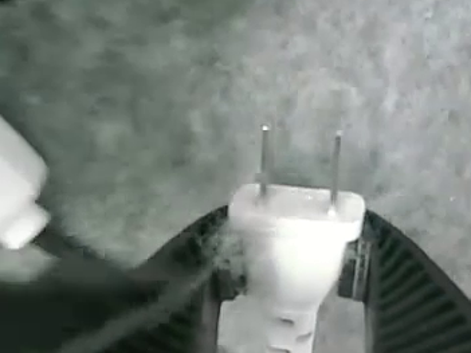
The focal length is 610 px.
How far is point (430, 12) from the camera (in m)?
0.181
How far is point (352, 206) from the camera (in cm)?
12.0
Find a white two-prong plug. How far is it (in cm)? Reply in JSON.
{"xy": [297, 230], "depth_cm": 11.5}
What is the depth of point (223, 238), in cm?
11.6
